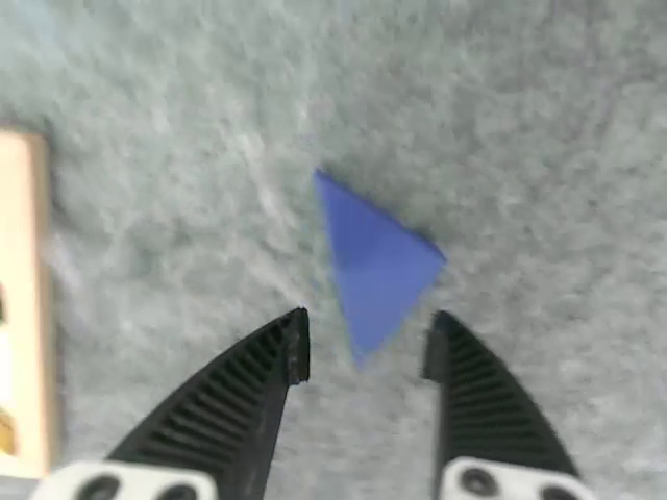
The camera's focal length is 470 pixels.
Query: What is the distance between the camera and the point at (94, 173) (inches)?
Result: 5.5 inches
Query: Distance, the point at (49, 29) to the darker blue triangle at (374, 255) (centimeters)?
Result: 11.0 centimeters
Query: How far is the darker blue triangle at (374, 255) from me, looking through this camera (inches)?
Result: 5.7 inches
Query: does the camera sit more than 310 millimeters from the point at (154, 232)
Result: No
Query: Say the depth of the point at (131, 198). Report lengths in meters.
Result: 0.143 meters
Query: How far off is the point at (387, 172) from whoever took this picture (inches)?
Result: 5.6 inches
